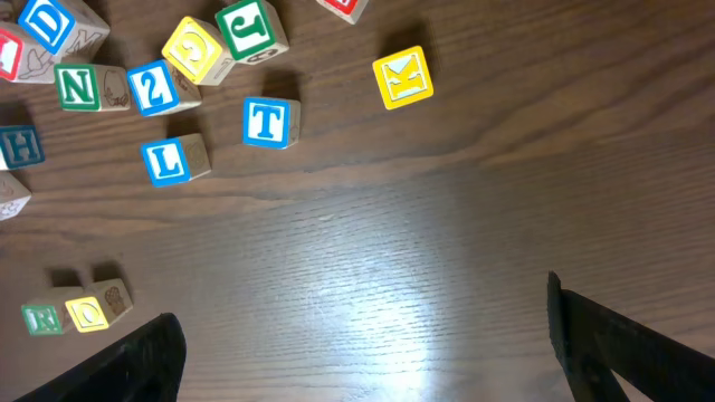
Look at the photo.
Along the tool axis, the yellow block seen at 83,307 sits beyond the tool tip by 15 cm.
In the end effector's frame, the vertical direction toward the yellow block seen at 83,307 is down.
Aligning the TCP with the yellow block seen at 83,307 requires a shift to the left.
